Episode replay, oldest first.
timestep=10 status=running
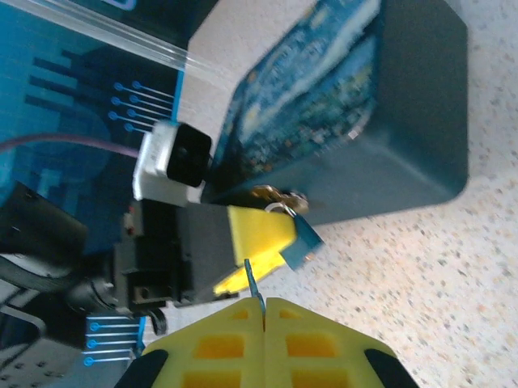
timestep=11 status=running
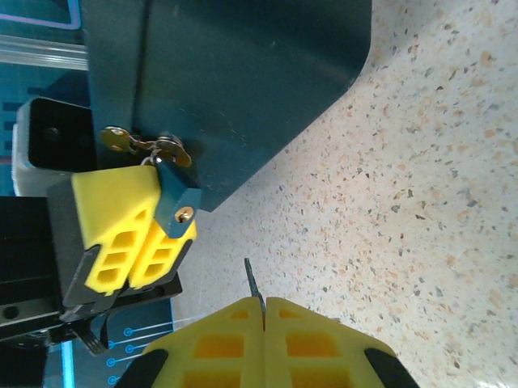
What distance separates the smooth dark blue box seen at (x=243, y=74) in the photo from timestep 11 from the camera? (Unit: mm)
Roughly 93mm.
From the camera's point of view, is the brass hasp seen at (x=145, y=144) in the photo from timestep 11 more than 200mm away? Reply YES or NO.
NO.
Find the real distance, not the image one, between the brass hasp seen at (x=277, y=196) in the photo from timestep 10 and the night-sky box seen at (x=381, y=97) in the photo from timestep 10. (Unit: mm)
Roughly 83mm.
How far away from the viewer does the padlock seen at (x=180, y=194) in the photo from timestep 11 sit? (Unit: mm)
Roughly 123mm.
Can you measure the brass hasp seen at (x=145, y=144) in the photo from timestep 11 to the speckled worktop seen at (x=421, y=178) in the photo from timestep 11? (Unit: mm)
Roughly 113mm.
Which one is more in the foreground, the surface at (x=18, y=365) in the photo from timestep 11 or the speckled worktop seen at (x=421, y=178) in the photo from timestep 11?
The speckled worktop seen at (x=421, y=178) in the photo from timestep 11.
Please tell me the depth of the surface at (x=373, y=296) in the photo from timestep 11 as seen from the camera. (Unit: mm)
Roughly 148mm.
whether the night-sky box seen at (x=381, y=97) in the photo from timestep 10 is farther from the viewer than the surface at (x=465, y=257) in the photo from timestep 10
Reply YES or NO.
NO.
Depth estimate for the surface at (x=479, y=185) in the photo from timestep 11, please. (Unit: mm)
Roughly 103mm.
